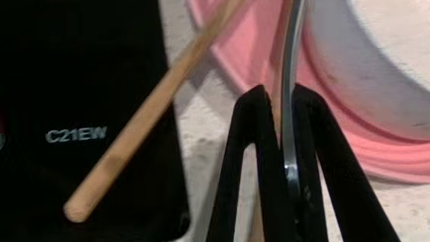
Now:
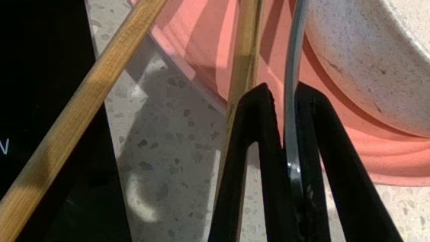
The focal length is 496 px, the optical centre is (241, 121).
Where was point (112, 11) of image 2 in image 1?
[183, 40]
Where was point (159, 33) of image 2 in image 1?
[217, 52]
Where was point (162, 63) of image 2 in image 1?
[220, 81]
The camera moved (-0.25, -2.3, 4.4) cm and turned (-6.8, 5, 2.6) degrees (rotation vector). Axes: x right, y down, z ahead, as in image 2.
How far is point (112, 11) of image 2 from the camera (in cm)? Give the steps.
Same point in image 1: (183, 40)
Lens distortion: small
Without the rotation = (183, 40) rotated by (6.8, -5, -2.6) degrees = (131, -20)
Parallax in y = -20 - 11 = -31 px
Pixels from centre = -20 - 121 = -141 px
Depth = (focal length · move down - pixels from centre · move ahead) / parallax = (496 · (-2.3) - (-141) · 4.4) / (-31) = (-1140.8 - (-620.4)) / (-31) = -520.4 / (-31) = 16.8 cm
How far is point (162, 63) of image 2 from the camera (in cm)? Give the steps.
Same point in image 1: (220, 81)
Lens distortion: small
Without the rotation = (220, 81) rotated by (6.8, -5, -2.6) degrees = (172, 22)
Parallax in y = 22 - 63 = -41 px
Pixels from centre = 22 - 121 = -99 px
Depth = (focal length · move down - pixels from centre · move ahead) / parallax = (496 · (-2.3) - (-99) · 4.4) / (-41) = (-1140.8 - (-435.6)) / (-41) = -705.2 / (-41) = 17.2 cm
